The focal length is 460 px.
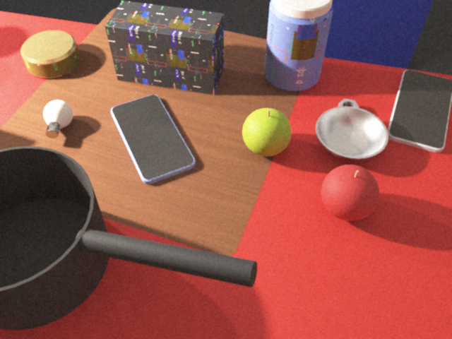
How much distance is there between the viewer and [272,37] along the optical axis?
0.640m

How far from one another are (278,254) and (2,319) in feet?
0.957

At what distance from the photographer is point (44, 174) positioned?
530 mm

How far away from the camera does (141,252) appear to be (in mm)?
405

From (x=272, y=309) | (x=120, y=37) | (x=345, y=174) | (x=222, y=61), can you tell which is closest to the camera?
(x=272, y=309)

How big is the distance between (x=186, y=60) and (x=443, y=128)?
372mm

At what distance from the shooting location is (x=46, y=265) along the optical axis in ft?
1.669

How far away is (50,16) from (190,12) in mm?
1734

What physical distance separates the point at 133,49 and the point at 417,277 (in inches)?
18.72

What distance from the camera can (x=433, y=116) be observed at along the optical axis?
65.1 cm

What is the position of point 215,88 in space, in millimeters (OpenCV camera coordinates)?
(-16, -122, 688)

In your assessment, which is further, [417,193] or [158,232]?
[417,193]

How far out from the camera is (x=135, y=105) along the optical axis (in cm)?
66.4

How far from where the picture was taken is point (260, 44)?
0.769m

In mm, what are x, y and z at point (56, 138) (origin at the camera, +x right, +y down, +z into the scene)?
(-236, -44, 635)

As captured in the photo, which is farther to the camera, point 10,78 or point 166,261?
point 10,78

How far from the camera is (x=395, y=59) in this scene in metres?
1.836
